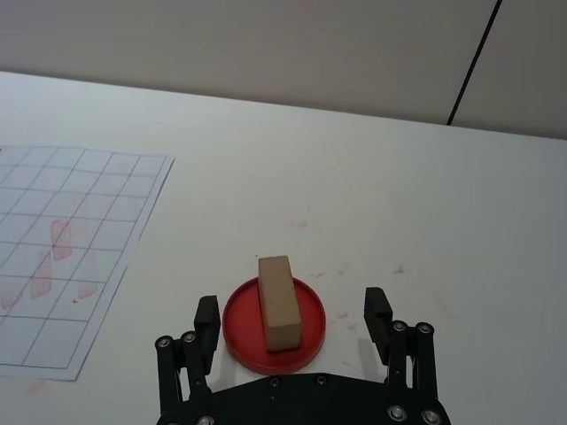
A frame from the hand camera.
Q1. What depth would a depth sensor at the camera report for the stamp @ (276,299)? Measure in cm. No need to be exact.
A1. 22 cm.

Q2. Of the point at (373,112) and the point at (519,250), is the latter farther from the camera? True or false?
A2. False.

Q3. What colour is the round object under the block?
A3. The round object under the block is red.

Q4. What depth does the camera see the point at (102,367) at? Measure in cm. No need to be exact.
A4. 23 cm.

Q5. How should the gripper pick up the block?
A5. Grip its long sides and lift straight up.

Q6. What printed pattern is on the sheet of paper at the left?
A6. A grid of thin lines.

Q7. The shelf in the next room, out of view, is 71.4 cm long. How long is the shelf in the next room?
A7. 71.4 cm

Q8. If I drew a straight line from the stamp @ (276,299) to the point at (99,162), how long would it be? Measure in cm. No need to be exact.
A8. 23 cm.

